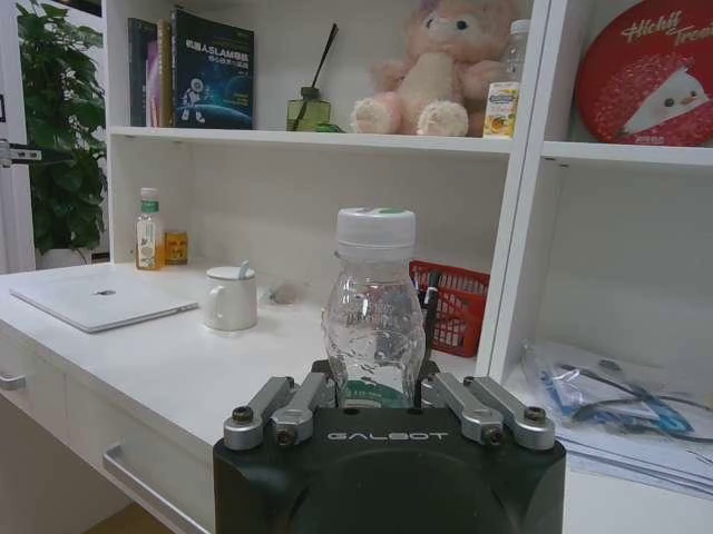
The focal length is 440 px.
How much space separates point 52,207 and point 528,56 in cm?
287.8

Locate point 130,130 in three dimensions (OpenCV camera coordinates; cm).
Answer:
(-51.6, -32.9, 101.8)

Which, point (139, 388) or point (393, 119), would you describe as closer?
point (139, 388)

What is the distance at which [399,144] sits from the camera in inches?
25.36

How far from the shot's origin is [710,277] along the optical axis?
25.90 inches

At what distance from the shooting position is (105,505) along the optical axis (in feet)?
4.217

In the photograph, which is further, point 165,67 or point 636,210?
point 165,67

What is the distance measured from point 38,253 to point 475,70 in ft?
9.262

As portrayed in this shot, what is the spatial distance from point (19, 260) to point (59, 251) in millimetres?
586

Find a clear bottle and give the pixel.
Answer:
(374,306)

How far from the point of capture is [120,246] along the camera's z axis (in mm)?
1134

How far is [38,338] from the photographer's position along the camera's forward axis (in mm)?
646

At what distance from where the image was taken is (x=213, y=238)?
1260 millimetres

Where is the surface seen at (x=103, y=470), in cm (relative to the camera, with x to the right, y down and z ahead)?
(-32.4, 26.2, 56.8)

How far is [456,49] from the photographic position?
718 mm

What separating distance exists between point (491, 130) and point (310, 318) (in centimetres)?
46.7

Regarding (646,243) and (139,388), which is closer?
(139,388)

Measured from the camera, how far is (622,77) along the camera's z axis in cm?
62.2
